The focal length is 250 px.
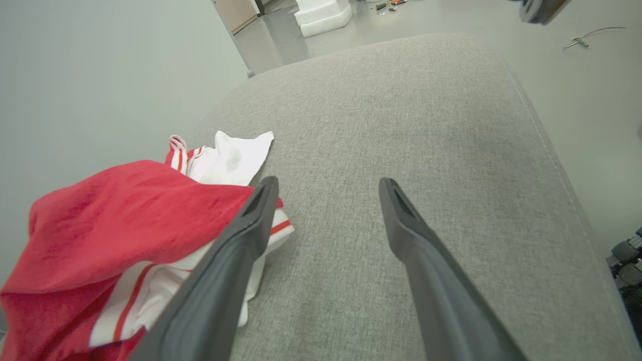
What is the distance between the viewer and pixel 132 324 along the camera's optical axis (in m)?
0.129

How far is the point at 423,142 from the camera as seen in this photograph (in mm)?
218

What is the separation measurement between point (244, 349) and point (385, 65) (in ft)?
1.156

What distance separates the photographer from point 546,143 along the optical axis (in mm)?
195

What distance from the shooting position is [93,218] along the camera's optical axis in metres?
0.144

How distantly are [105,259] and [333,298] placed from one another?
0.393ft

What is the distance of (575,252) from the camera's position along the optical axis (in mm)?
137

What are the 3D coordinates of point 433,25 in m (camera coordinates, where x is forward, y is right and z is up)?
(1.486, 0.694, 0.911)

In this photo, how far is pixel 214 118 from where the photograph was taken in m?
0.411

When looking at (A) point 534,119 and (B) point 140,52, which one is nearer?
(A) point 534,119

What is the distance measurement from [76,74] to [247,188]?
645 mm

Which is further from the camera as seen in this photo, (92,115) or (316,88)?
(92,115)

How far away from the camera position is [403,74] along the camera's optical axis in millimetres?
312

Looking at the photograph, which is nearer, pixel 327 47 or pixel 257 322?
pixel 257 322

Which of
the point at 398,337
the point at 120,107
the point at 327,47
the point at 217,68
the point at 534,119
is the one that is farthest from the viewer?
the point at 327,47

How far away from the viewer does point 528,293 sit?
0.125 m

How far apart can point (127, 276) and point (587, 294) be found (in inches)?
10.27

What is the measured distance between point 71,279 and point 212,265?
10.5 cm

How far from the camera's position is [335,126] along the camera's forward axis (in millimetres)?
265

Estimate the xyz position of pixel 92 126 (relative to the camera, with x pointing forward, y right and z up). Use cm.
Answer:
(53.2, -52.0, 10.5)

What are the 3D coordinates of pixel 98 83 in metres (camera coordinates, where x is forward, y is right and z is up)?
(0.545, -0.519, 0.207)

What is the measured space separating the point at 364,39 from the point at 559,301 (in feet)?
6.076

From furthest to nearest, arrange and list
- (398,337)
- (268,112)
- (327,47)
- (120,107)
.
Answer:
(327,47) → (120,107) → (268,112) → (398,337)
